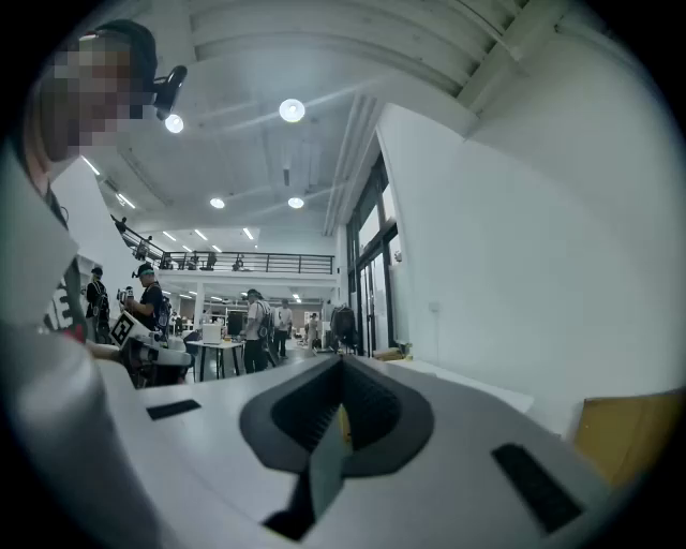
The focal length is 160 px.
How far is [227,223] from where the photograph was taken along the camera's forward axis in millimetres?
5866

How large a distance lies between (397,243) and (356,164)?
238.5 centimetres

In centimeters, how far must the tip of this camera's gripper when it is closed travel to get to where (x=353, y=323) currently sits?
402.0

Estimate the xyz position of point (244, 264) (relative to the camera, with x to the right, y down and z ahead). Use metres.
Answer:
(-4.032, -0.471, 5.915)

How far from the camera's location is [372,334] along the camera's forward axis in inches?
126.87

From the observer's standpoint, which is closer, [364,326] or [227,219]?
[364,326]

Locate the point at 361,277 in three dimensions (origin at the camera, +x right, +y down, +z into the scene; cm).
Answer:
(43.4, 3.1, 419.9)

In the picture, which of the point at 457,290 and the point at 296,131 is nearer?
the point at 457,290

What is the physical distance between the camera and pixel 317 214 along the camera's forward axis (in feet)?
19.565

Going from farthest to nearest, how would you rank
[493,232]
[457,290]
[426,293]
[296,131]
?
[296,131] → [426,293] → [457,290] → [493,232]

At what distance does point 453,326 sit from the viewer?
1.019 m

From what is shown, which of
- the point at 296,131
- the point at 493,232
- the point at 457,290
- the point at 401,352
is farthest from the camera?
the point at 296,131

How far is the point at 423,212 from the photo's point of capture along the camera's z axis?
1.367 m

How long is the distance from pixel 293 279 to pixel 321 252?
5.143ft

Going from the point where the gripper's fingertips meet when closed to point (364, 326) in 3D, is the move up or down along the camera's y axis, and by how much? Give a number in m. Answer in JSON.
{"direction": "down", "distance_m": 1.155}

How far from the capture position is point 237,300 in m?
6.116

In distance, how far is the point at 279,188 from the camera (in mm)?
4688

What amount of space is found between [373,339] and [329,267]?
12.462ft

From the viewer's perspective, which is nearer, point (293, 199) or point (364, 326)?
point (364, 326)

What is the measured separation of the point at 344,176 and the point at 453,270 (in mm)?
3859

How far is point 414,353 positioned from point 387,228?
190.5 centimetres

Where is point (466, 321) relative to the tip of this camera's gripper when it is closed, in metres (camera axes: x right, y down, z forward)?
(0.818, 0.248, 0.806)

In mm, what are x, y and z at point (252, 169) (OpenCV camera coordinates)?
(-2775, -3179, 3959)

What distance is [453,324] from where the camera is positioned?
1020mm

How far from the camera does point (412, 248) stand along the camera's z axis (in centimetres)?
157.4

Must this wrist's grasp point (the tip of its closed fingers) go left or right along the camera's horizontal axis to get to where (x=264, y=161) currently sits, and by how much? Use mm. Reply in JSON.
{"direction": "left", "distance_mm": 2286}

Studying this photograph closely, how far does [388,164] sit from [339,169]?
6.918 feet
